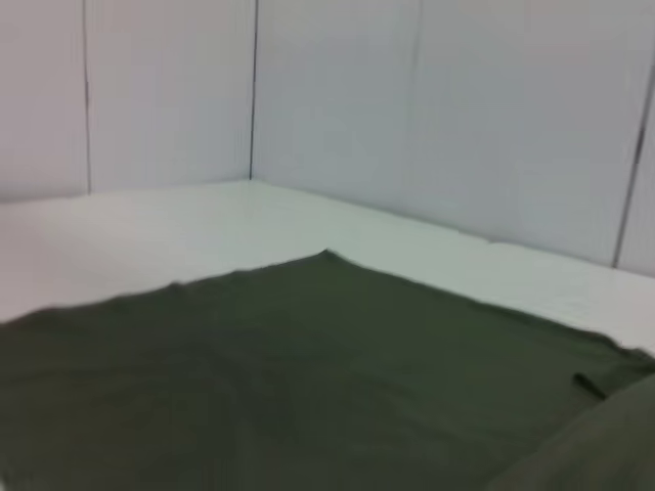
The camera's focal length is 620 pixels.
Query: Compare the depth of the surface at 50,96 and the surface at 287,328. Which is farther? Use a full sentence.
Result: For the surface at 50,96 versus the surface at 287,328, the deeper object is the surface at 50,96.
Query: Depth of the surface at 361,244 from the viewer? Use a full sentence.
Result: Seen from the camera, the surface at 361,244 lies at a depth of 0.93 metres.
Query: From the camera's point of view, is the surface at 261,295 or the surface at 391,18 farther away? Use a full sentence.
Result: Checking the surface at 391,18 against the surface at 261,295, the farther from the camera turns out to be the surface at 391,18.
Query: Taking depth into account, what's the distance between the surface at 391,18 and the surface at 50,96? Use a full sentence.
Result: The real-world distance between the surface at 391,18 and the surface at 50,96 is approximately 0.59 metres.
